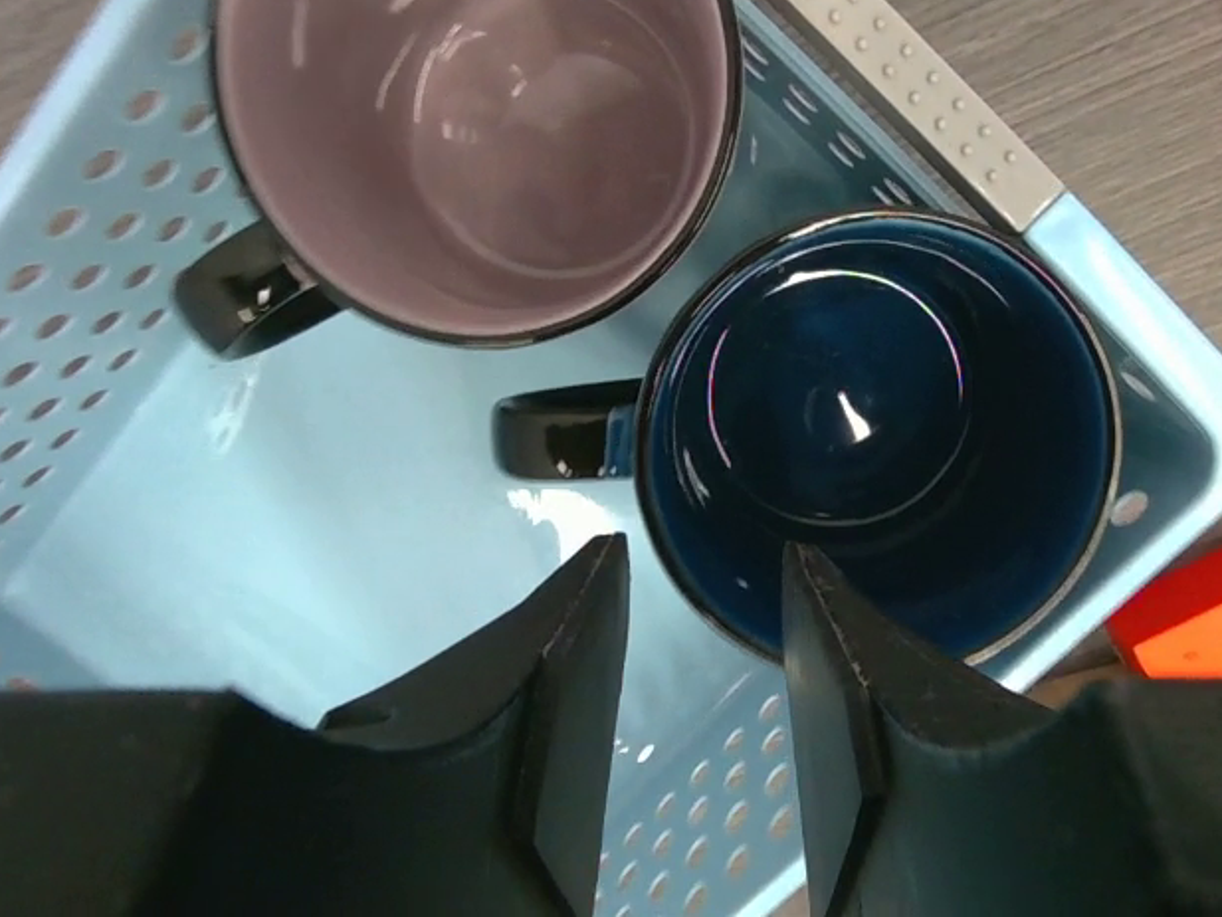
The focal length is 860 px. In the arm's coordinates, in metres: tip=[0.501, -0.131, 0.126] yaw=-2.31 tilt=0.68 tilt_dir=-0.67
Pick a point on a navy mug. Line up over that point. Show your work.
Navy mug: at (876, 432)
Spot straight below the gripper: (706, 508)
Offset right in the picture ~ 0.039 m
Offset up in the picture ~ 0.009 m
Picture right, in the arm's axes = (cos(yaw), sin(yaw)) = (cos(-2.31), sin(-2.31)) = (-0.674, -0.739)
Picture up, in the arm's axes = (-sin(yaw), cos(yaw)) = (0.739, -0.674)
Move = offset right * picture right + offset up * picture up = 0.039 * (-0.674, -0.739) + 0.009 * (0.739, -0.674) = (-0.020, -0.035) m
Goal = tip + move = (0.501, -0.131) + (-0.020, -0.035) = (0.481, -0.166) m
Length of the move = sqrt((-0.020)**2 + (-0.035)**2) = 0.040 m
Lined up before the move (within 0.02 m)? 0.040 >= 0.02, so no
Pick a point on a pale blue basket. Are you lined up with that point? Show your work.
Pale blue basket: at (74, 541)
Spot straight below the gripper: (706, 508)
Offset right in the picture ~ -0.198 m
Offset up in the picture ~ -0.032 m
Picture right, in the arm's axes = (cos(yaw), sin(yaw)) = (cos(-2.31), sin(-2.31)) = (-0.674, -0.739)
Picture up, in the arm's axes = (-sin(yaw), cos(yaw)) = (0.739, -0.674)
Move = offset right * picture right + offset up * picture up = -0.198 * (-0.674, -0.739) + (-0.032) * (0.739, -0.674) = (0.110, 0.168) m
Goal = tip + move = (0.501, -0.131) + (0.110, 0.168) = (0.611, 0.037) m
Length of the move = sqrt(0.110**2 + 0.168**2) = 0.201 m
Lined up (within 0.02 m)? 0.201 >= 0.02, so no
